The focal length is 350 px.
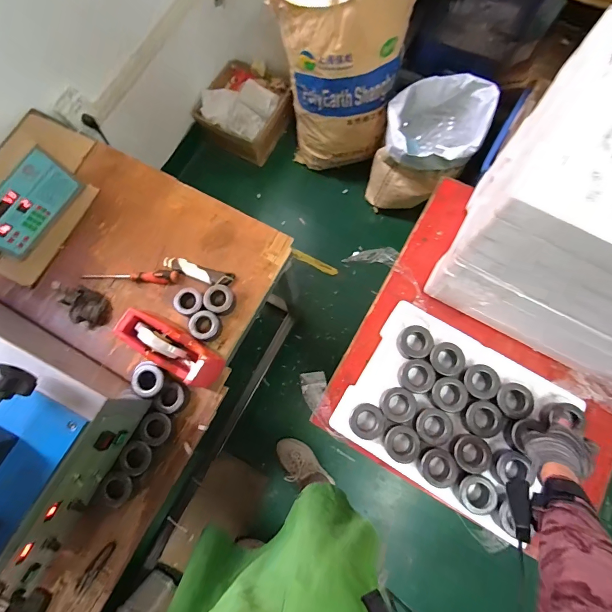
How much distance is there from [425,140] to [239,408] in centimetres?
118.5

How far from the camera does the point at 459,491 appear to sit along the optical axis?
0.589 metres

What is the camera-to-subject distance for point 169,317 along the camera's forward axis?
30.27 inches

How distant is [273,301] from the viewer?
4.337 feet

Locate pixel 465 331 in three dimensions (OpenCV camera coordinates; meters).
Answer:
(0.311, 0.049, 0.687)

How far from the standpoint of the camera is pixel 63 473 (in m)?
0.541

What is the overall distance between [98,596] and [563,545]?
2.478 feet

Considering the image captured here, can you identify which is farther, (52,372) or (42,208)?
(42,208)

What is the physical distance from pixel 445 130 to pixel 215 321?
3.557ft

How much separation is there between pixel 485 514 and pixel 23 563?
0.748m

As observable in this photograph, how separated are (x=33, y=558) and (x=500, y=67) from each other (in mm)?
2020

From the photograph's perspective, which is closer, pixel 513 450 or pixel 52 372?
pixel 52 372

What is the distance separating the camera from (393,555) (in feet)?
3.792

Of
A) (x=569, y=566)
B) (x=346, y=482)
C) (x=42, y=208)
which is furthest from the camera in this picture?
(x=346, y=482)

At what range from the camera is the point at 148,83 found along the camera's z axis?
5.032 feet

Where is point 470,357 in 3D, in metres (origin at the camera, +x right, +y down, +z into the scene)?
(0.310, 0.096, 0.663)

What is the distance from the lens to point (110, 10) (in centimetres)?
96.0

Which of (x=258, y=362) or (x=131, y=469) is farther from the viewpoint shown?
(x=258, y=362)

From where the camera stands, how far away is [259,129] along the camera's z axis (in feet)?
4.694

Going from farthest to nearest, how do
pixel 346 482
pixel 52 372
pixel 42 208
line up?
pixel 346 482, pixel 42 208, pixel 52 372

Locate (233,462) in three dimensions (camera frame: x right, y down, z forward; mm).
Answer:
(-260, 563, 1265)

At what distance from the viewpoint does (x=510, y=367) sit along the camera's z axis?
0.664 metres

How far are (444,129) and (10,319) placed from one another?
1.398 meters
